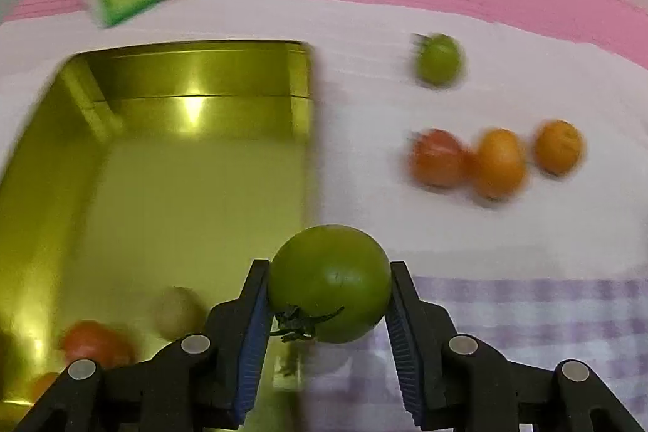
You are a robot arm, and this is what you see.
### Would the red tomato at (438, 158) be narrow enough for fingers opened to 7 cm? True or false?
True

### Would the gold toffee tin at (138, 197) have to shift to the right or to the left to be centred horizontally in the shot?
Right

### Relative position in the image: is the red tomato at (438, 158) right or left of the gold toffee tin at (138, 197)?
Right

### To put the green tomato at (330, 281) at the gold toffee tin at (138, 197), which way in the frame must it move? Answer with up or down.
Up

